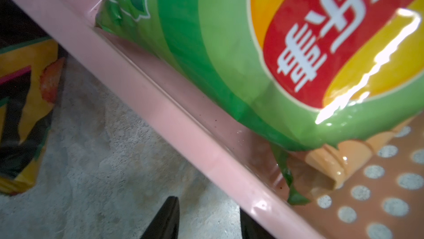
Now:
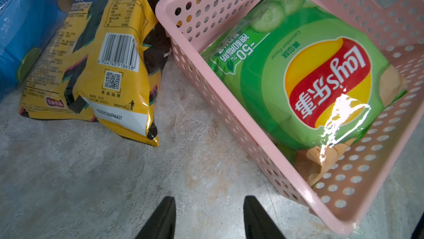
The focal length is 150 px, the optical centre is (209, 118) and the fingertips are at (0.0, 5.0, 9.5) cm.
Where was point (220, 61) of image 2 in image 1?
out of view
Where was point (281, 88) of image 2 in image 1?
[244, 24]
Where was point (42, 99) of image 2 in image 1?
out of view
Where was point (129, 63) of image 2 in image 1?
out of view
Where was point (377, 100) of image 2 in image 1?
out of view
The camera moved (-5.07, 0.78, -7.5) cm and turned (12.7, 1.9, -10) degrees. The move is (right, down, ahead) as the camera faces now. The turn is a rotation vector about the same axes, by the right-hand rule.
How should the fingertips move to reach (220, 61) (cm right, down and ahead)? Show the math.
Match in image 1: out of view, so can't triangulate
Depth by eye: about 16.5 cm
Right of the camera: about 1.2 cm
Down from the camera: about -5.8 cm
From the fingertips = (right, down, depth) - fingertips = (1.2, -5.8, 16.5) - (0.0, 5.0, 9.5) = (1.2, -10.8, 7.0) cm
Between the fingers? no
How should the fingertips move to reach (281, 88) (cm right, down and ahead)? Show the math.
Match in image 1: (244, 24)
Lens distortion: small
Corrected for the turn = (244, 24) rotated by (-12.7, -1.9, 10) degrees = (247, 72)
Parallax in x = 247 - 281 = -34 px
Pixels from centre = 247 - 209 = 38 px
Depth = (focal length * move right - pixels from centre * move ahead) / parallax = (150 * (-5.07) - 38 * (-7.5)) / (-34) = (-760.5 - (-285)) / (-34) = -475.5 / (-34) = 14.0 cm
Right of the camera: about 6.8 cm
Down from the camera: about -2.6 cm
From the fingertips = (right, down, depth) - fingertips = (6.8, -2.6, 14.0) - (0.0, 5.0, 9.5) = (6.8, -7.6, 4.5) cm
Between the fingers? no
